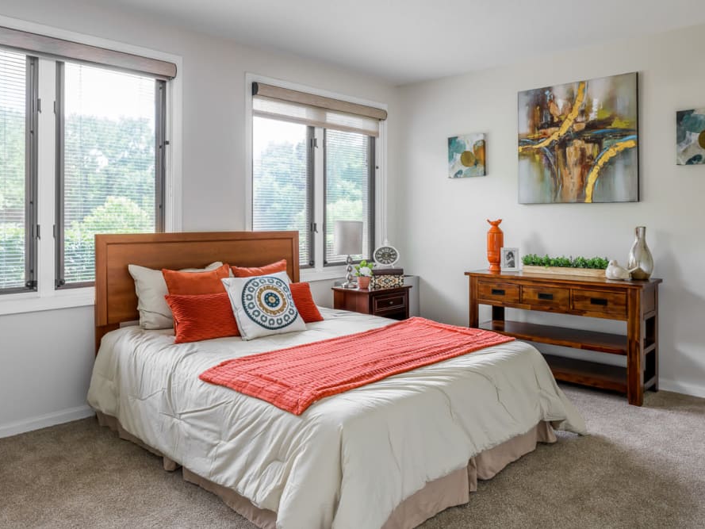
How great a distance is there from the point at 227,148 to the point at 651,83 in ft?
10.2

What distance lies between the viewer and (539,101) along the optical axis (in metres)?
4.44

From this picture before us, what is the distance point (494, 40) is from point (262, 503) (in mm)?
3527

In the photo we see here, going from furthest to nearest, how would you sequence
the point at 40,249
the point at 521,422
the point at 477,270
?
the point at 477,270
the point at 40,249
the point at 521,422

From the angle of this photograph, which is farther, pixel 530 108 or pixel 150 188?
pixel 530 108

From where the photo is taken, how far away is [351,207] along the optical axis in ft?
17.0

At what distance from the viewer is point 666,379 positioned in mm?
3938

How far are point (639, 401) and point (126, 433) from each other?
3.21 m

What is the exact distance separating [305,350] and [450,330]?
3.12ft

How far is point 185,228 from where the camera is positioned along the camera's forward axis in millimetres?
3867

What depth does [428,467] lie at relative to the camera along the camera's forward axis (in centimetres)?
211

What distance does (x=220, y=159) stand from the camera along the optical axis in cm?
405

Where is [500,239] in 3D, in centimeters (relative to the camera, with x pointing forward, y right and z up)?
(449, 122, 20)

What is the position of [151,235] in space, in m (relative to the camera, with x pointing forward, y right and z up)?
(3.63, -1.32, 0.19)

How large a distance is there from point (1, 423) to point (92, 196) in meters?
1.43

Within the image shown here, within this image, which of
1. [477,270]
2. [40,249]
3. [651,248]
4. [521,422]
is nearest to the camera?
[521,422]

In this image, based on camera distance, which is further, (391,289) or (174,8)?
(391,289)

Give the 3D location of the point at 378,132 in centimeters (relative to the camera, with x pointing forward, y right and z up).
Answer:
(532, 26, 128)

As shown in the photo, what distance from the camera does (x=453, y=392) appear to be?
2355 millimetres

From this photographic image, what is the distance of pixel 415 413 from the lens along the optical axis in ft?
7.04

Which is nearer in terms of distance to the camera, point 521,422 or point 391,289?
point 521,422

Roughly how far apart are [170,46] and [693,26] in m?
3.60

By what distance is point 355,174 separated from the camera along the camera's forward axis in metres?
5.20
